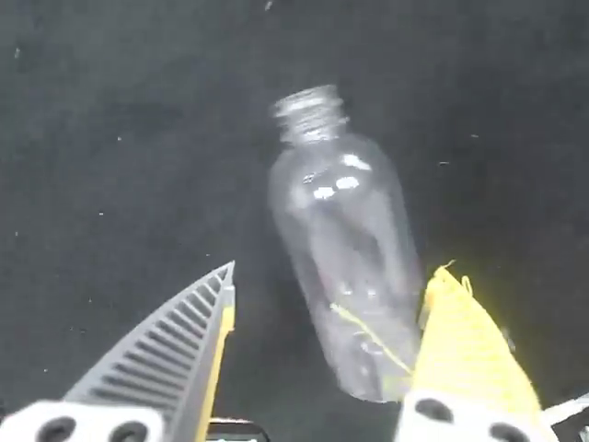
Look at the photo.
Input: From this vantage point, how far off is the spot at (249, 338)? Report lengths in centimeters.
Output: Its depth is about 18.2 cm.
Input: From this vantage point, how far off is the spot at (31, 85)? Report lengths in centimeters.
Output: Its depth is about 14.5 cm.
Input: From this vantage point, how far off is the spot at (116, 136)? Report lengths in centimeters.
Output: Its depth is about 15.1 cm.
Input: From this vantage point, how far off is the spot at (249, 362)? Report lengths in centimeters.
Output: Its depth is about 18.6 cm.
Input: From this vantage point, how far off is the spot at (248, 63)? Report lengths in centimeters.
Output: Its depth is about 14.4 cm.
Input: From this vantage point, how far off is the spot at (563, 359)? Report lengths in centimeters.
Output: Its depth is about 18.8 cm.
